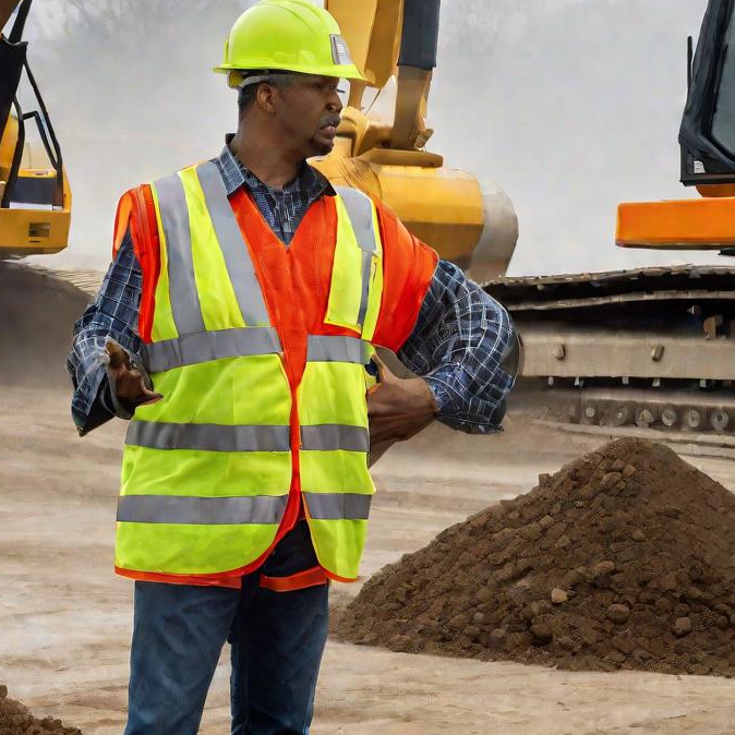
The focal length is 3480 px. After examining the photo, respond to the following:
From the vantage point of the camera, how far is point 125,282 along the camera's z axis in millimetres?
5761

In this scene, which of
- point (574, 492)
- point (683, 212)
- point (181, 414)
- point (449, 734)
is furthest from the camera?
point (683, 212)

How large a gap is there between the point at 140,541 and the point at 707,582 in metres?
6.04

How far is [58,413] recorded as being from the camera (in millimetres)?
23978

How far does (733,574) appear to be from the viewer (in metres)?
11.4

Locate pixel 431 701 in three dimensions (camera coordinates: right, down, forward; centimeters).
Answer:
(18, 96, 1001)

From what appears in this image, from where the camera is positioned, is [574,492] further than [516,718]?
Yes

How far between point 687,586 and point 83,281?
17.3 meters

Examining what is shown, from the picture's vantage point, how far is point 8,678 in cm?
1017

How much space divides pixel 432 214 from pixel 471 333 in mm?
12987

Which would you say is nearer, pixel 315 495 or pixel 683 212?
pixel 315 495

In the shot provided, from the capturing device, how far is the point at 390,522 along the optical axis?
16349 mm

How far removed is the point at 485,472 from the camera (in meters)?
20.2

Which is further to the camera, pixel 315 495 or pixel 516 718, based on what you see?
pixel 516 718

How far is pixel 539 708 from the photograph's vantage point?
987 centimetres

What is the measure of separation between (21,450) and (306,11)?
47.9 ft

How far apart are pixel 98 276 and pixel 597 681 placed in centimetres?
2035

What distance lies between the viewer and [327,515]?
5742 mm

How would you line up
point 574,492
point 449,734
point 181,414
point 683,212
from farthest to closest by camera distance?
1. point 683,212
2. point 574,492
3. point 449,734
4. point 181,414

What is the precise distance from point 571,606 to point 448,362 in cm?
531

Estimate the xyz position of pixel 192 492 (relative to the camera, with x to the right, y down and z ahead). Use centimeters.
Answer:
(-28, 20, 560)

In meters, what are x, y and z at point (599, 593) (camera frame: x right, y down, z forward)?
(0.76, 0.74, 11.46)

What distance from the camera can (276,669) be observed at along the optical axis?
19.1 ft
